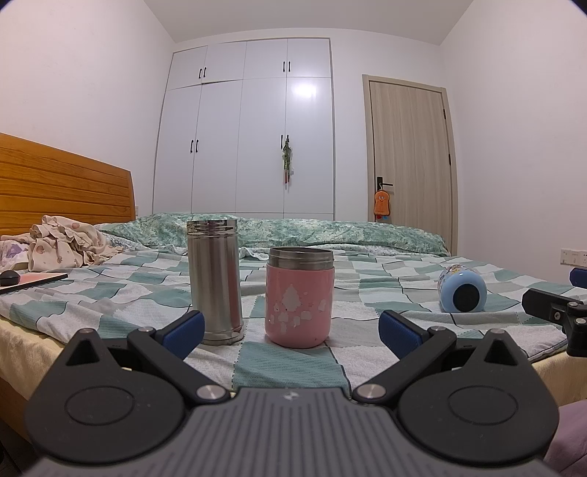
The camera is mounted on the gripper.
Locate a steel flask with one point.

(215, 281)

Which is further into the scene, the pink jar or point (343, 305)?

point (343, 305)

So which is further, point (236, 151) or the bed @ (367, 279)?

point (236, 151)

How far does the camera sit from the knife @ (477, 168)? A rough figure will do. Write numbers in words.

no knife visible

How far does point (281, 131) sit from point (304, 61)? A rough figure will do. Write numbers in words.

three feet

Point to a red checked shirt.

not in frame

